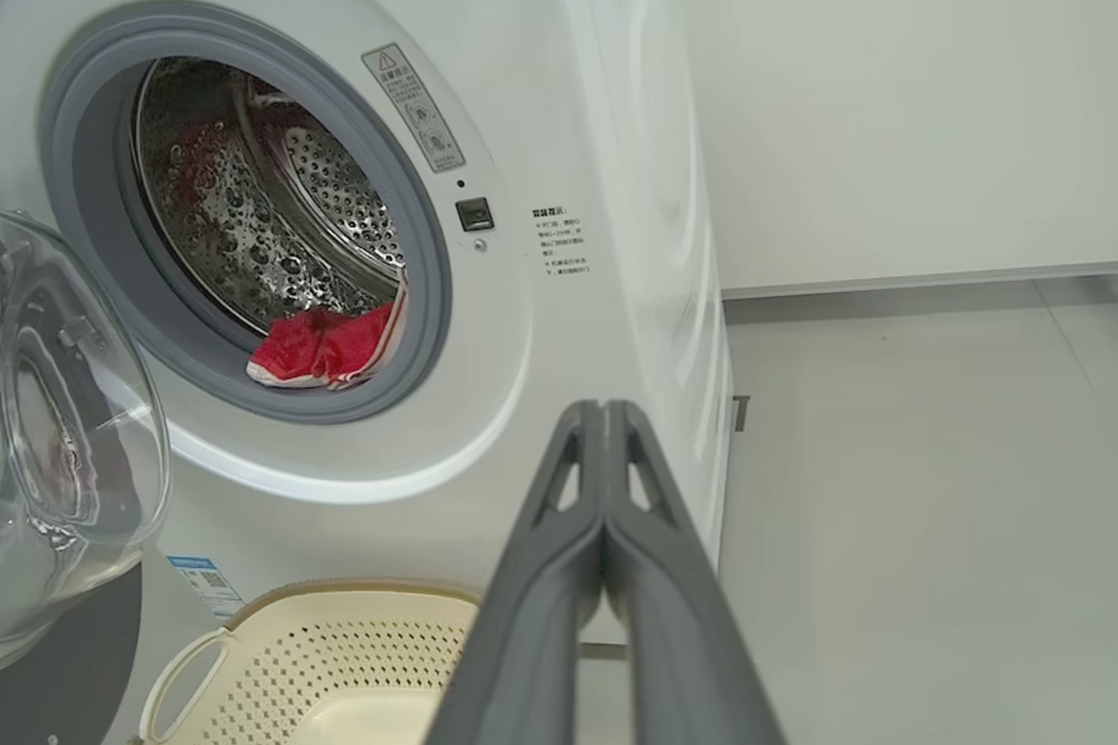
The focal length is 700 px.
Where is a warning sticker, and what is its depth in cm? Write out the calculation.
Position in the image: (385, 62)
Edge pixels: (379, 50), (453, 167)
Size in the image = sqrt((453 - 379)**2 + (167 - 50)**2) = 138 px
Actual size ~ 7.4 cm
Distance from the camera = focal length * actual size / size in the image = 700 * 7.4 / 138 = 37.5 cm
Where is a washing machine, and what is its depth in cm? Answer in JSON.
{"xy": [54, 6], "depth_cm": 41.7}
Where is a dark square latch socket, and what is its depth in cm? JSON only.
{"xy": [472, 209], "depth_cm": 42.2}
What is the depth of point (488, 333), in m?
0.470
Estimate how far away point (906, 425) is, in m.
0.805
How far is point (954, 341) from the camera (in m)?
0.918
